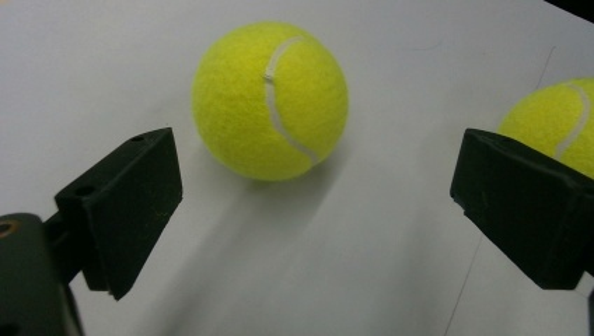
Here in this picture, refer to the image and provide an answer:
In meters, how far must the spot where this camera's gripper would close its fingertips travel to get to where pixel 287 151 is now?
0.01

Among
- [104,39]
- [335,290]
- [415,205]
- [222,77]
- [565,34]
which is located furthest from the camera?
[565,34]

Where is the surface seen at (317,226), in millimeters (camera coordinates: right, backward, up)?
(10, -145, -28)

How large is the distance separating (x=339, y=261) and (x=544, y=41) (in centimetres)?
25.7

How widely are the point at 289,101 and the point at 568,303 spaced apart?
0.17m

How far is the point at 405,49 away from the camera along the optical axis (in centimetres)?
21.4

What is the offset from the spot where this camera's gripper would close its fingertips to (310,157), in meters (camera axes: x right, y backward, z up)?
(0.001, -0.013, 0.000)

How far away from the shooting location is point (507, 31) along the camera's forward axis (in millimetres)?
244

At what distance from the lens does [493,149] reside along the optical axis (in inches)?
3.04

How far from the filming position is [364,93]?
18.9cm

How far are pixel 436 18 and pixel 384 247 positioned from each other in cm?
19.3

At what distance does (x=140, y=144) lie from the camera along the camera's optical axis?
8.0 cm

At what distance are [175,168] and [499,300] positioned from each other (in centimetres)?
15.4

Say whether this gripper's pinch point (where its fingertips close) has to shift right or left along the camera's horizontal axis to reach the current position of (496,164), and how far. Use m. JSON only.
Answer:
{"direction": "right", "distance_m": 0.046}

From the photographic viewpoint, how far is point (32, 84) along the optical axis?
6.29 inches

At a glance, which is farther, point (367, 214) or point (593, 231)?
point (367, 214)

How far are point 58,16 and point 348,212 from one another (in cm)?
20.9

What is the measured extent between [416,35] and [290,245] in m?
0.18

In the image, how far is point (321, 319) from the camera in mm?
127

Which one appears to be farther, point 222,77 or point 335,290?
point 335,290

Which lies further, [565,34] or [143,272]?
[565,34]

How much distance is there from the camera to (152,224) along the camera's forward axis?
0.08m

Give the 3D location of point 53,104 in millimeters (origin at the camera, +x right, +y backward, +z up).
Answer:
(-126, -156, 33)

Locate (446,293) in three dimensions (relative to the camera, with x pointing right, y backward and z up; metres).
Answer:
(0.069, -0.139, -0.058)

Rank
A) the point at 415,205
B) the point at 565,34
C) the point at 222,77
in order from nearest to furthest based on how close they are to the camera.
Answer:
1. the point at 222,77
2. the point at 415,205
3. the point at 565,34

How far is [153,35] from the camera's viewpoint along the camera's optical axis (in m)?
0.19

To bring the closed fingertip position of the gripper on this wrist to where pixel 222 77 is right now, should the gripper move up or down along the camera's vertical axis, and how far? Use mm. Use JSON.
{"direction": "up", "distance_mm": 27}
